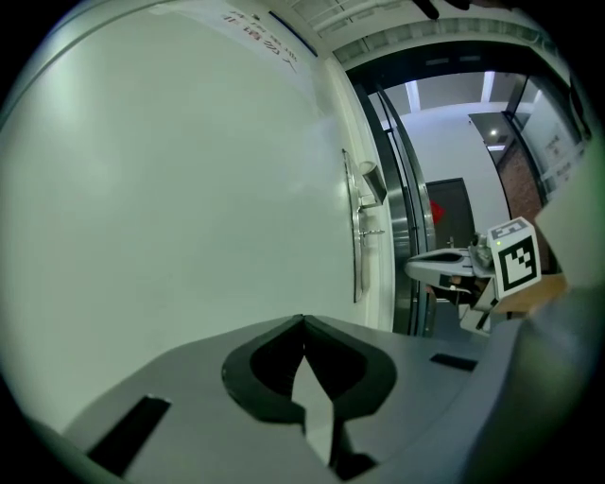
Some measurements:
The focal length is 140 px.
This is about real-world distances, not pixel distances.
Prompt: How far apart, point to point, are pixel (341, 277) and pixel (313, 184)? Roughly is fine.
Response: approx. 147 millimetres

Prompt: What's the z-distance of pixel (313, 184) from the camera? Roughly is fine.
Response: approx. 181 millimetres

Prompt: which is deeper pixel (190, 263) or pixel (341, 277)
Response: pixel (341, 277)

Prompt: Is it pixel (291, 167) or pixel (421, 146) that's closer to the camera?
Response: pixel (291, 167)

